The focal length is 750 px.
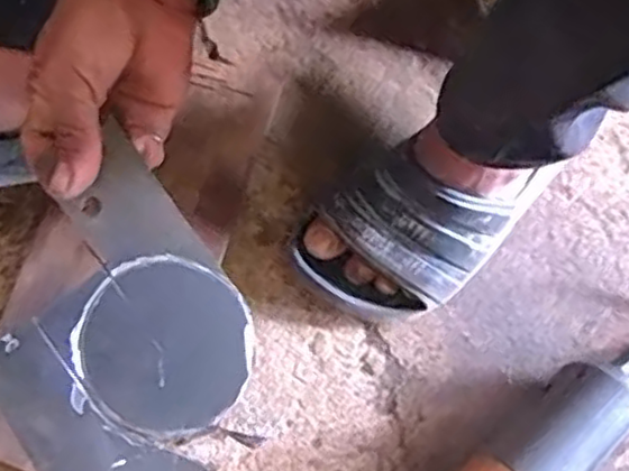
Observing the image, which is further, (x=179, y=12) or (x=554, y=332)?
(x=554, y=332)

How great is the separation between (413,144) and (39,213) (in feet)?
0.946

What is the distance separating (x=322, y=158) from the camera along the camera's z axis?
0.613 metres

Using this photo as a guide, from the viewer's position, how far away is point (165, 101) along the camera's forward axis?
1.258ft

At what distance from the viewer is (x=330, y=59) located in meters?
0.638

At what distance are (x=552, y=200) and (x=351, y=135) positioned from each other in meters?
0.166

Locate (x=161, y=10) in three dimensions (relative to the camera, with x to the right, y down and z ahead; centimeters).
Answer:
(-7.3, -10.7, 35.8)

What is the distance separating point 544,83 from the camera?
0.441 meters

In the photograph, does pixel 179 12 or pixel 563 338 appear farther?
pixel 563 338

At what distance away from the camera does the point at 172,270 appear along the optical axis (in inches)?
14.62

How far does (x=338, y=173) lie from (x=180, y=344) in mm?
279

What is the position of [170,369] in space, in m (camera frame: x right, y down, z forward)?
(-0.071, 0.066, 0.359)

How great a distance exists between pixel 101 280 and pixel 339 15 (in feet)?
1.246

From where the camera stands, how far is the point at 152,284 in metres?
0.368

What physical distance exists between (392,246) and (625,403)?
18.4 centimetres

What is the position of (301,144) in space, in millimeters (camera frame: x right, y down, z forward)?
(-11, -73, 612)

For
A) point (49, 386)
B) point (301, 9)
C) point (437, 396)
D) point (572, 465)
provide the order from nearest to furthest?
point (49, 386) < point (572, 465) < point (437, 396) < point (301, 9)

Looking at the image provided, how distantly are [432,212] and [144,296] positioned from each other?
0.236 m

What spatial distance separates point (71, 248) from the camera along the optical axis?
1.787 feet

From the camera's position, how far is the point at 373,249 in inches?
21.28

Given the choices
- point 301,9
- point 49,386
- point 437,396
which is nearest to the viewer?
point 49,386

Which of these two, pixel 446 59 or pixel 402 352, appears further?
pixel 446 59

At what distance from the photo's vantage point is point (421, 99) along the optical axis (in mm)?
631
